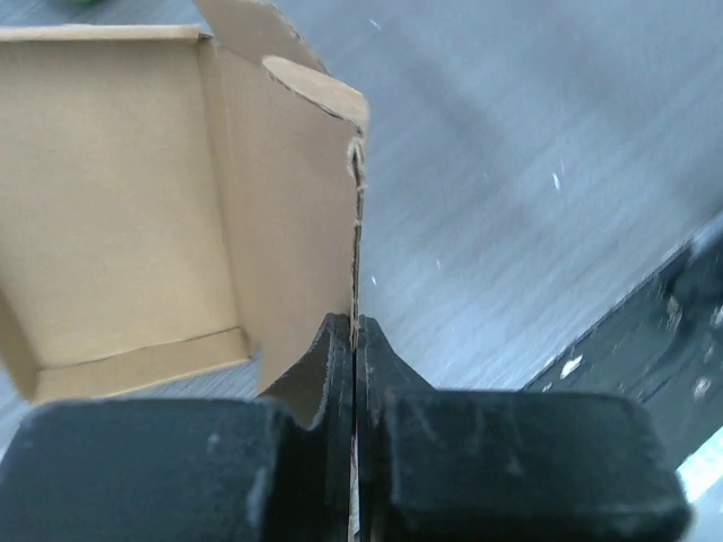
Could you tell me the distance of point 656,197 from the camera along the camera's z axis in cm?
33.0

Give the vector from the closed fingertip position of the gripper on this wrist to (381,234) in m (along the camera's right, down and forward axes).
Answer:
(0.017, -0.048, 0.184)

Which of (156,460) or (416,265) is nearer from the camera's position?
(156,460)

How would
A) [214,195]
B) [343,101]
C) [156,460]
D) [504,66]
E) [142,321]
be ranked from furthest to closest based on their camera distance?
[504,66] → [142,321] → [214,195] → [343,101] → [156,460]

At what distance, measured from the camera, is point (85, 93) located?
23.4 cm

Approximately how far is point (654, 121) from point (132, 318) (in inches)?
16.28

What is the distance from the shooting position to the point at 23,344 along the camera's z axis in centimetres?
28.6

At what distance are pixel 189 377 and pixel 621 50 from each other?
16.47 inches

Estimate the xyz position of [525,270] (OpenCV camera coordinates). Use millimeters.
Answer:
(120, -2, 326)

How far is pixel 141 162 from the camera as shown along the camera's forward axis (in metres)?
0.260

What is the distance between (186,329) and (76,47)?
0.184 meters

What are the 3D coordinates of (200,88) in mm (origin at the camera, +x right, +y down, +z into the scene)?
(-91, -104, 247)

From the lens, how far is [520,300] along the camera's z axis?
32.3 cm

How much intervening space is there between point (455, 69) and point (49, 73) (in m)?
0.272

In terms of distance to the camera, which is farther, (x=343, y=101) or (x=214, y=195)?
(x=214, y=195)

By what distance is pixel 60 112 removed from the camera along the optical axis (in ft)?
0.770

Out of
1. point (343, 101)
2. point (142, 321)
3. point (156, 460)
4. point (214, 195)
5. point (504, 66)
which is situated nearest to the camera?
point (156, 460)

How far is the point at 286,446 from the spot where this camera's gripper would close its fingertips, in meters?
0.112

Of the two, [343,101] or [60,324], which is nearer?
[343,101]

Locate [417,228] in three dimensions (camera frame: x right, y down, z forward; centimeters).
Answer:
(4.1, -3.3, 33.3)

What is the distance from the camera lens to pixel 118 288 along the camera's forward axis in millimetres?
294

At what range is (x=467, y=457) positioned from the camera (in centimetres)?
3.2

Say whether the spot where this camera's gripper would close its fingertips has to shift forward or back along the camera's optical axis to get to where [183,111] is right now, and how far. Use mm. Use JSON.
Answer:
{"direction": "forward", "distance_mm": 102}

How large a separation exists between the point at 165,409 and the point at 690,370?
37.4 cm

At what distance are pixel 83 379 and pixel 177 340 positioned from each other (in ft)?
0.213

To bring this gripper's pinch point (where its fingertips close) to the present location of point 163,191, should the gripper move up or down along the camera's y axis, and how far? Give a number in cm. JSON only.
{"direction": "up", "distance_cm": 6.9}

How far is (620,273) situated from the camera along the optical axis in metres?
0.323
